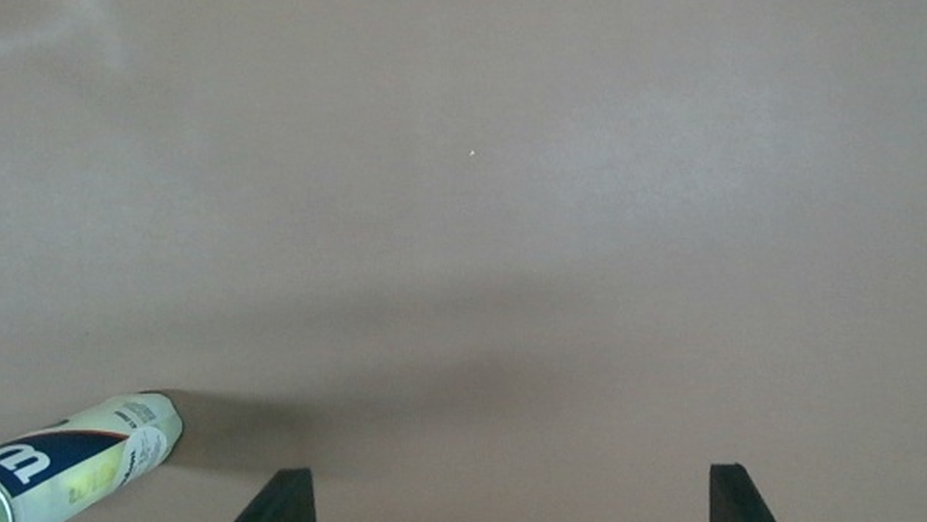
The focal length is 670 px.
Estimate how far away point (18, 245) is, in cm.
64.4
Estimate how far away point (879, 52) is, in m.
0.62
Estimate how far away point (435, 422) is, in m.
0.64
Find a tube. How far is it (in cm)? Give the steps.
Position in the image: (87, 455)
Opposite edges: (53, 427), (97, 500)
Size in the image = √((97 − 53)² + (500 − 427)²) = 85 px
True size ≈ 6.6 cm
Distance = focal length × true size ÷ size in the image = 670 × 6.6 ÷ 85 = 52.0 cm
